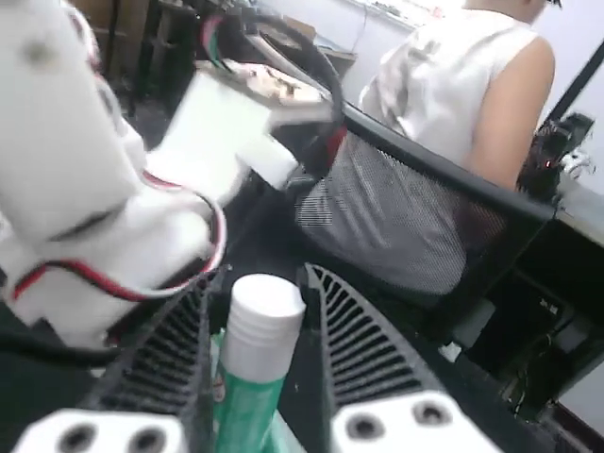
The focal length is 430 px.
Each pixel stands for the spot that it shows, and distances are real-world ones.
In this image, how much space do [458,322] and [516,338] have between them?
923 mm

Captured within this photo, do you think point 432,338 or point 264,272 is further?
point 432,338

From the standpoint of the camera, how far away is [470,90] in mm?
602

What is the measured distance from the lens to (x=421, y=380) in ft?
0.28

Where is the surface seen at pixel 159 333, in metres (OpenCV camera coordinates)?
(-0.031, 0.026, 0.098)

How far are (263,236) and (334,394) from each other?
0.45m

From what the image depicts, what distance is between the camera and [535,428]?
1.30m

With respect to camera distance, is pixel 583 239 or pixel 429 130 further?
pixel 583 239

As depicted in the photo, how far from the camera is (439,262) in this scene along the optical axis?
0.57 metres

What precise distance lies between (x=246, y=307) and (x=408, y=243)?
1.615 ft

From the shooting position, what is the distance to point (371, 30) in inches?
77.23

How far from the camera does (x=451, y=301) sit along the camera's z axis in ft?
1.91

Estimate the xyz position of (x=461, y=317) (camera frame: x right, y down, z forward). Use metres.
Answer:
(0.225, 0.132, 0.585)

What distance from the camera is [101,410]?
78 millimetres

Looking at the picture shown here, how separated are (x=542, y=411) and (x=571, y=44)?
1.21m

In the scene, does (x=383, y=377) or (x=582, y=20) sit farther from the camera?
(x=582, y=20)

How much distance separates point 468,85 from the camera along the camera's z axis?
60.1cm

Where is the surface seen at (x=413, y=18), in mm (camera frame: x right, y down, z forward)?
(508, -869, 1854)

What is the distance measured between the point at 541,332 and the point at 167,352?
147.4cm

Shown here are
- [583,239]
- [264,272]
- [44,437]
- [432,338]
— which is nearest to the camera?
[44,437]

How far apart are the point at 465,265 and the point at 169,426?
1.737 ft

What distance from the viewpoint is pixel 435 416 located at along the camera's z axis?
77 mm

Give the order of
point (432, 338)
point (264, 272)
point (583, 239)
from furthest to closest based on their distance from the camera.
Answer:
point (583, 239) → point (432, 338) → point (264, 272)
